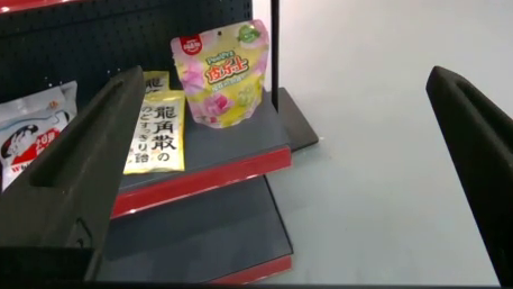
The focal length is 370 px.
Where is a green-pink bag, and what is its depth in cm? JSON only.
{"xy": [223, 75], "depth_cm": 67.5}
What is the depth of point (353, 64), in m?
1.665
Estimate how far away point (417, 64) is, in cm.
168.4
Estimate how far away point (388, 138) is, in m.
1.388
